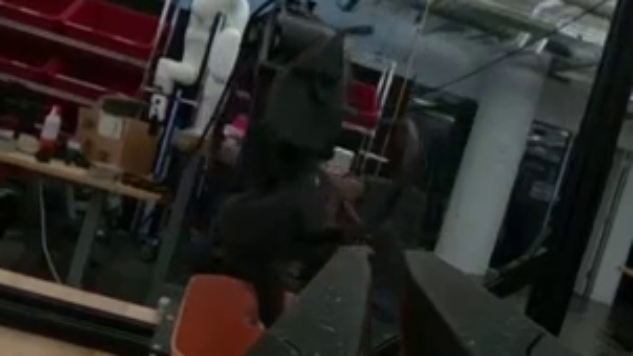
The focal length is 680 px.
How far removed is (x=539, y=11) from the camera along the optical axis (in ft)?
15.688

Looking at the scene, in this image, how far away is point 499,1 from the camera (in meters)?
4.773

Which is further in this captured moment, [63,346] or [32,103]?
[32,103]

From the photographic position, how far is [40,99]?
3.297 meters

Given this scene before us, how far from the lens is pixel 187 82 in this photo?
280.4cm

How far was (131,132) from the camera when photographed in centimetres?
280.4

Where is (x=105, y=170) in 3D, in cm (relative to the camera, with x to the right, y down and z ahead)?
(-88.0, -3.2, 285.2)

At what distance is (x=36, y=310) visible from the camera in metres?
0.740

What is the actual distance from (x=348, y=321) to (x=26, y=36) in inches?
143.99

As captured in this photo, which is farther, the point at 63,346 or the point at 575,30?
the point at 575,30

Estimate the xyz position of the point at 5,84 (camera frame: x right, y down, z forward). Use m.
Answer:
(-1.496, -0.450, 3.269)

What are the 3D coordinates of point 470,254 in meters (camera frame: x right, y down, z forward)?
(1.107, 0.548, 4.871)

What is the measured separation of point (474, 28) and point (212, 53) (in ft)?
9.103

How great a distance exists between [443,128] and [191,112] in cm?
255.0

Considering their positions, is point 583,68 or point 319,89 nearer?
point 319,89

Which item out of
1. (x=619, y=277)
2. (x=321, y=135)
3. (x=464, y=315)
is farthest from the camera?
(x=619, y=277)

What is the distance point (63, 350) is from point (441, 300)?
2.266 ft

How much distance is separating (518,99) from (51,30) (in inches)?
127.15

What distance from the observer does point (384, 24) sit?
193.80 inches

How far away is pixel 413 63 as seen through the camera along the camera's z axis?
4934 millimetres

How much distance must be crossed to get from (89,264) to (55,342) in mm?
2637

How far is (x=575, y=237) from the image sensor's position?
746 mm

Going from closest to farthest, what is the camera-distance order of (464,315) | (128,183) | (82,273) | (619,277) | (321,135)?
(464,315) < (321,135) < (128,183) < (82,273) < (619,277)
